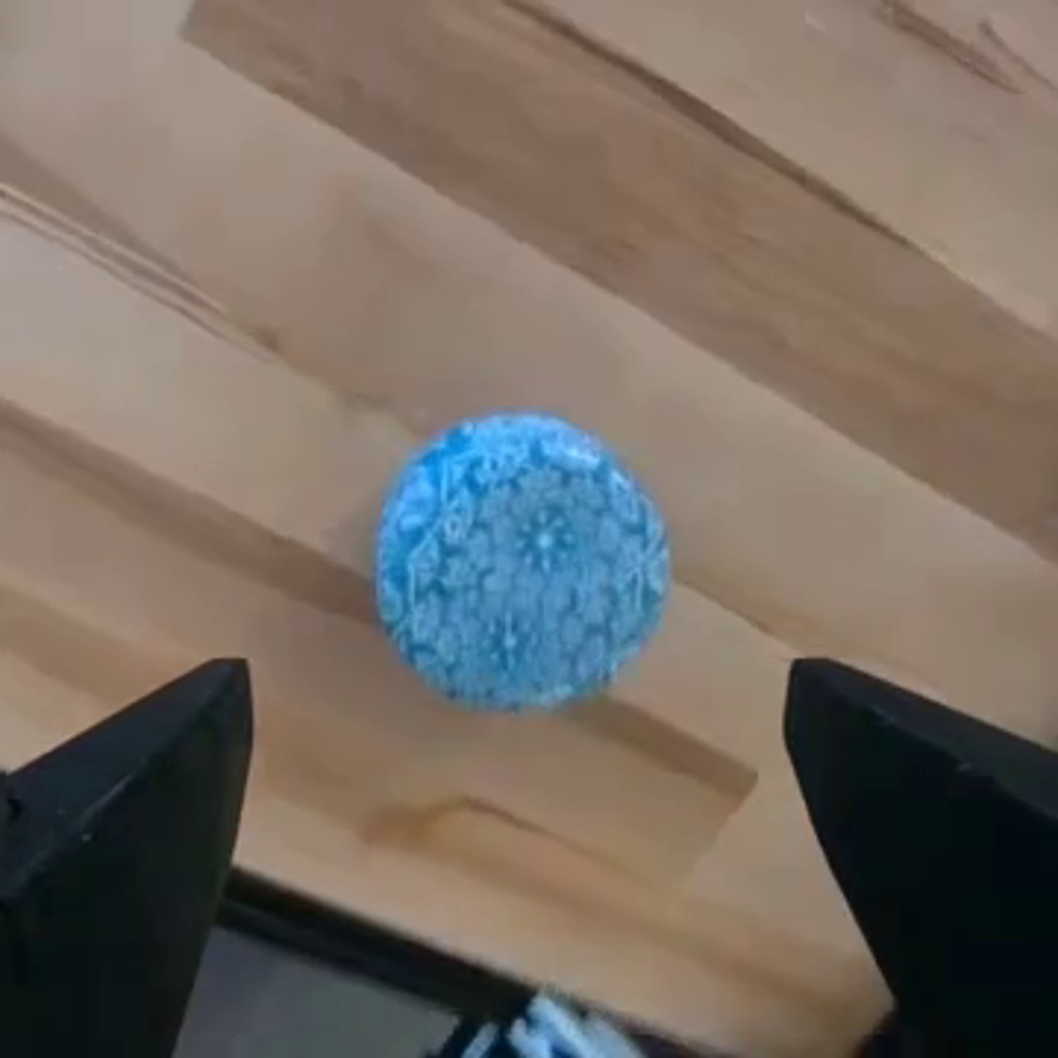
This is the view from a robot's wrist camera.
Operator: Find the true width of the blue candle tin. (in cm) Round it.
Robot: 6 centimeters
Operator: Quick one: depth of the blue candle tin (cm)? Round it.
Robot: 20 centimeters
